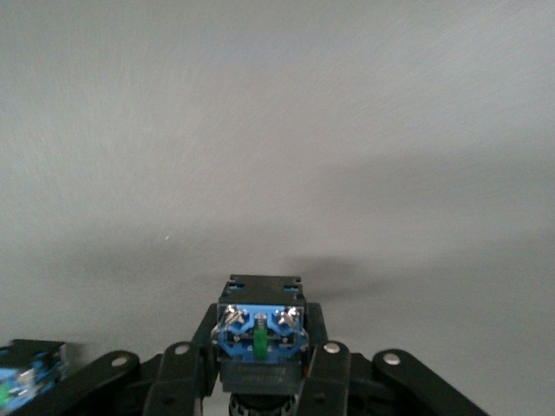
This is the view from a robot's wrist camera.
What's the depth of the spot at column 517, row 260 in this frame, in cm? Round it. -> Estimated at 19 cm.
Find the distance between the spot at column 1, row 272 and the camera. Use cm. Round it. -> The spot at column 1, row 272 sits about 20 cm away.
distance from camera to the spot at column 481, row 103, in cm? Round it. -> 18 cm or so.
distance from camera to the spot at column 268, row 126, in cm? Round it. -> Maybe 19 cm.
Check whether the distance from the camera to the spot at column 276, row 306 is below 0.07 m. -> no
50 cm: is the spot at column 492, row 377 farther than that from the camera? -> no
